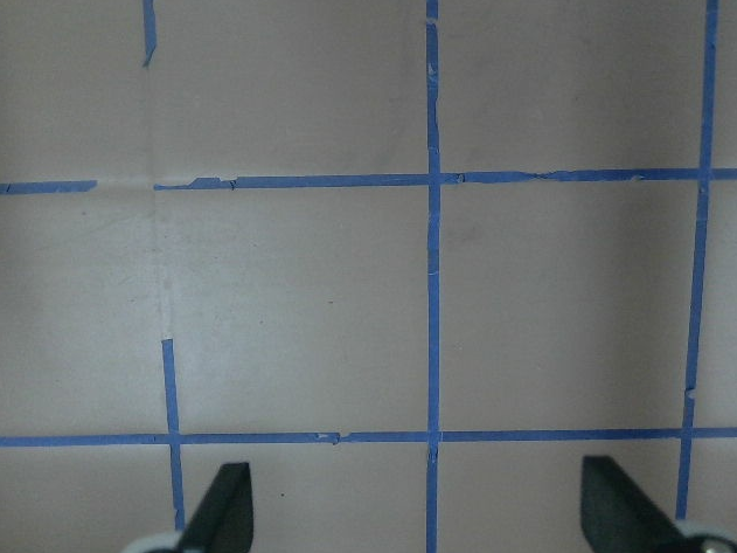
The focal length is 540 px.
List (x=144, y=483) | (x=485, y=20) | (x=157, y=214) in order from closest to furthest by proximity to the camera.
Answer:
(x=485, y=20) → (x=157, y=214) → (x=144, y=483)

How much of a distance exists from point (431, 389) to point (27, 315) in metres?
0.385

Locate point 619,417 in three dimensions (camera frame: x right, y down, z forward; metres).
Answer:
(0.236, 0.133, 0.509)

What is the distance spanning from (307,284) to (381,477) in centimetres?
19.9

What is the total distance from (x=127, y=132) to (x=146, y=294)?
0.146 metres

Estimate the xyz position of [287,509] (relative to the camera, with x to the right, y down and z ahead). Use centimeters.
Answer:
(-7.8, 22.6, 52.9)

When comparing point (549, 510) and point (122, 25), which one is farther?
point (549, 510)

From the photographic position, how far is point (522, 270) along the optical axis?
1.617 ft

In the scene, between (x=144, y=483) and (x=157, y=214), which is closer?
(x=157, y=214)

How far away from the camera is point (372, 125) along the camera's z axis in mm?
479

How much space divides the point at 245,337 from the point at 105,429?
0.166 metres

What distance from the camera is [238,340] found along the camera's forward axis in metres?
0.508

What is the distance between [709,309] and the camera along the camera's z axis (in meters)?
0.493

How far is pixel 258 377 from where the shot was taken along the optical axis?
0.512 meters

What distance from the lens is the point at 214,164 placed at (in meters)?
0.487

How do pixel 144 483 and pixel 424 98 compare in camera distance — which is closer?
pixel 424 98

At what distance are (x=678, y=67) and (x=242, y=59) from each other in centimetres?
37.7

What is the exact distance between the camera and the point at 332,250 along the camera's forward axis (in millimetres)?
494

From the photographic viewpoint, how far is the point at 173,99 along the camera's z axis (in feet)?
1.574

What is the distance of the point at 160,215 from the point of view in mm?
494

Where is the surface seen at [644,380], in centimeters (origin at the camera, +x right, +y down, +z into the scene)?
(25.7, 9.7, 50.4)

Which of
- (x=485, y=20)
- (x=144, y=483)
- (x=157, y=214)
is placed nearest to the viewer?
(x=485, y=20)

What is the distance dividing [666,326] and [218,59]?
468 millimetres
